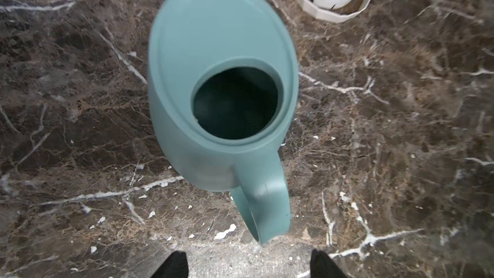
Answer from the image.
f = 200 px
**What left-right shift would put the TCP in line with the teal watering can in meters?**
left by 0.013 m

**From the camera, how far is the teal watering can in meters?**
about 0.100 m

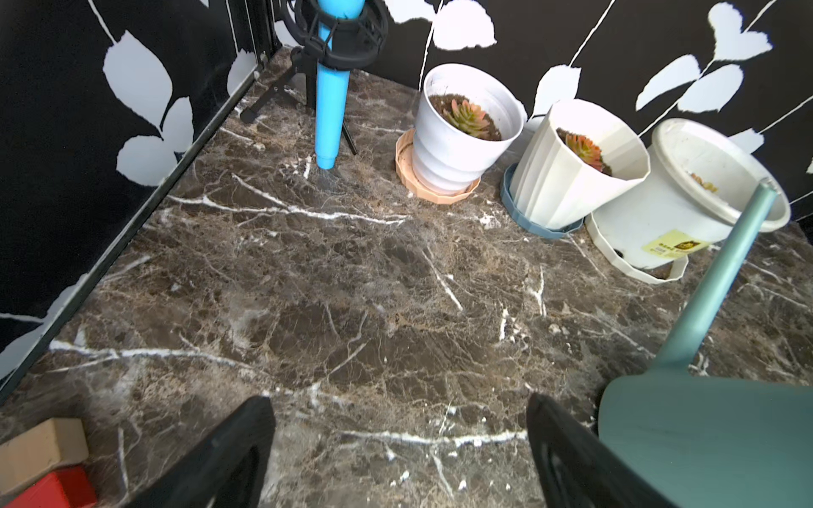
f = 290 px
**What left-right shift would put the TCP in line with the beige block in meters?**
left by 0.238 m

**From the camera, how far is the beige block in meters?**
about 0.200 m

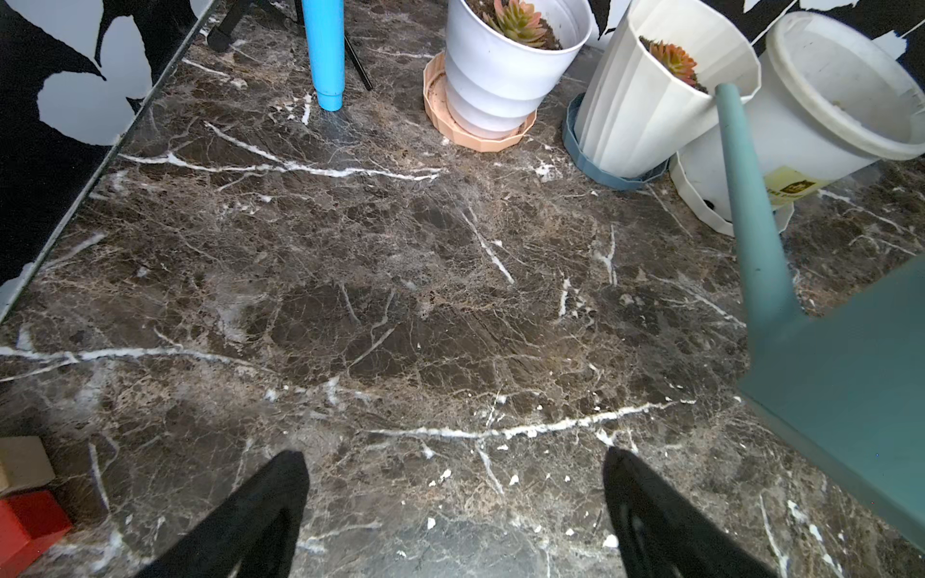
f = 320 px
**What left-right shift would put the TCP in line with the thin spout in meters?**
right by 0.173 m

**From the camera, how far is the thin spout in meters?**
about 0.176 m

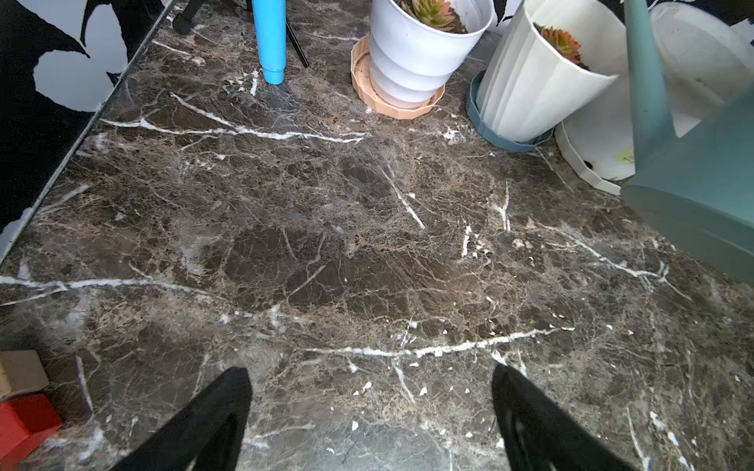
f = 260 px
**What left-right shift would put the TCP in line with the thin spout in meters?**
right by 0.221 m

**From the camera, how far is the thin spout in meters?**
about 0.206 m

